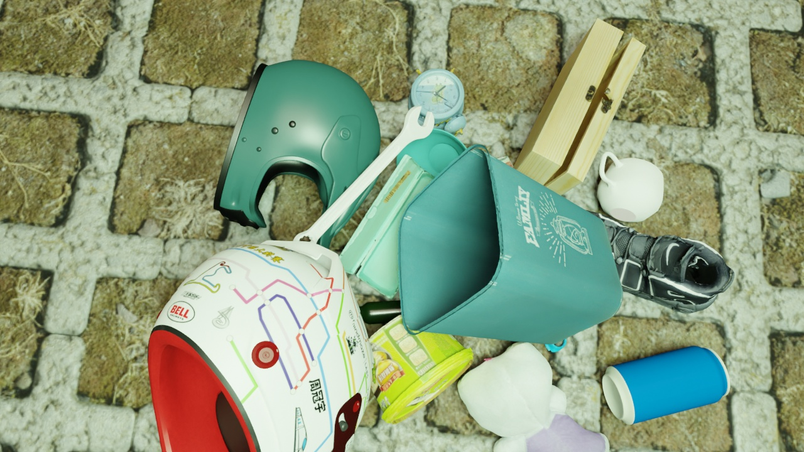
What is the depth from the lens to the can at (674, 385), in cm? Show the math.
Opposite edges: (605, 399), (726, 369)
Physical span across the view ≈ 17.0 cm
Apparent span = √((726 − 605)² + (399 − 369)²) = 125 px
Focal length ≈ 580 px
Depth = focal length × physical span ÷ apparent span = 580 × 17.0 ÷ 125 = 78.9 cm
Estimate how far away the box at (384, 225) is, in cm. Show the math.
Opposite edges: (430, 175), (363, 281)
Physical span across the view ≈ 17.7 cm
Apparent span = √((430 − 363)² + (281 − 175)²) = 125 px
Depth = focal length × physical span ÷ apparent span = 580 × 17.7 ÷ 125 = 82.1 cm
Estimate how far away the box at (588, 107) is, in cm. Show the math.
Opposite edges: (620, 29), (542, 184)
Physical span across the view ≈ 25.0 cm
Apparent span = √((620 − 542)² + (184 − 29)²) = 174 px
Depth = focal length × physical span ÷ apparent span = 580 × 25.0 ÷ 174 = 83.3 cm
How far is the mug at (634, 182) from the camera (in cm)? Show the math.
Opposite edges: (630, 157), (630, 222)
Physical span across the view ≈ 9.3 cm
Apparent span = 222 − 157 = 65 px
Depth = focal length × physical span ÷ apparent span = 580 × 9.3 ÷ 65 = 83.0 cm
